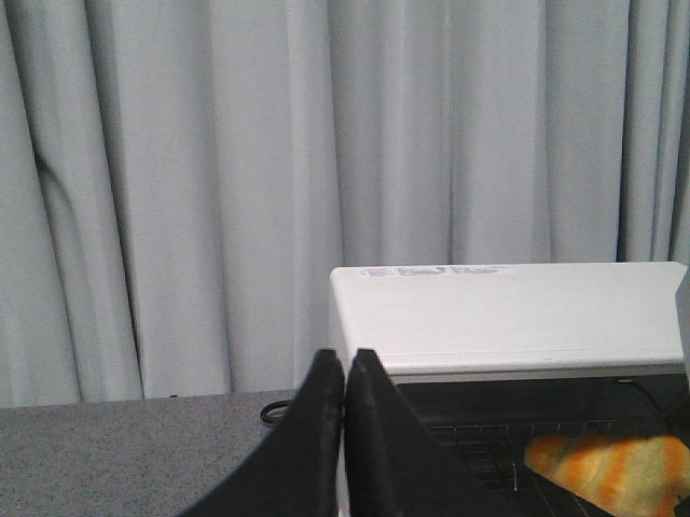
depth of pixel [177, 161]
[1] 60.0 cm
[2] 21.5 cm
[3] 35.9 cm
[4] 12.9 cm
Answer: [1] 60.0 cm
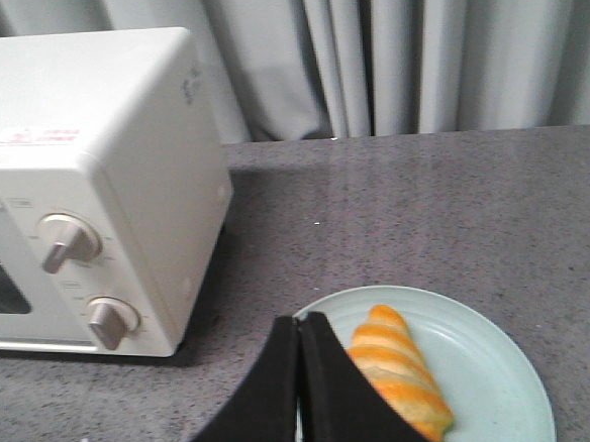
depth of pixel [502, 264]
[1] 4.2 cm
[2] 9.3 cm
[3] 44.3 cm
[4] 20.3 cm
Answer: [3] 44.3 cm
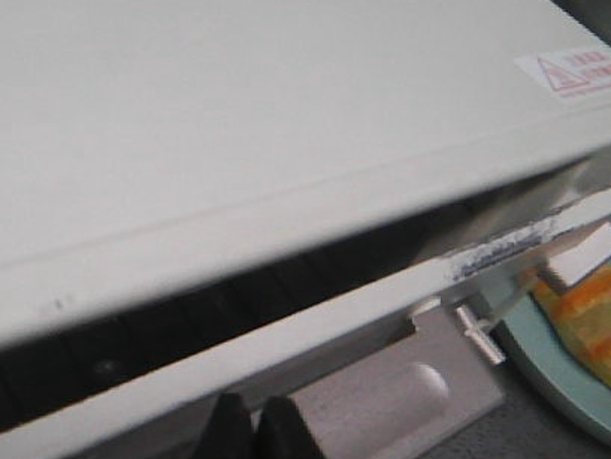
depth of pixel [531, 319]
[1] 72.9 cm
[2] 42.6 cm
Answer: [2] 42.6 cm
